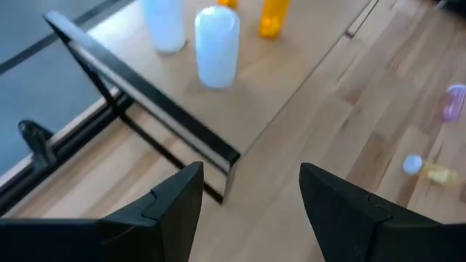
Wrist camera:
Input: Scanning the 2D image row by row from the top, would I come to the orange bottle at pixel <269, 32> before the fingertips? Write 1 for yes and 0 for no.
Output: 1
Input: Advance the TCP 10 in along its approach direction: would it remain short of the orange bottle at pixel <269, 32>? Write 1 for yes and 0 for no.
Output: 0
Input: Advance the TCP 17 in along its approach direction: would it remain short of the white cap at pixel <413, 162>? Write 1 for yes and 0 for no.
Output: 0
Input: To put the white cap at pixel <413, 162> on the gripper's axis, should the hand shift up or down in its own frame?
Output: down
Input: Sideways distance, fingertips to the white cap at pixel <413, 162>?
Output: right by 25.0 cm
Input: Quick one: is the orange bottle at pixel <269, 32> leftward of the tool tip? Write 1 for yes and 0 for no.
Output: 0
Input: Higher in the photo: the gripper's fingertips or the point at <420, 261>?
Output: the gripper's fingertips
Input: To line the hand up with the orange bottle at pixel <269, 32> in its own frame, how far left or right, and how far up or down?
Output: right by 2.5 cm; up by 7.0 cm
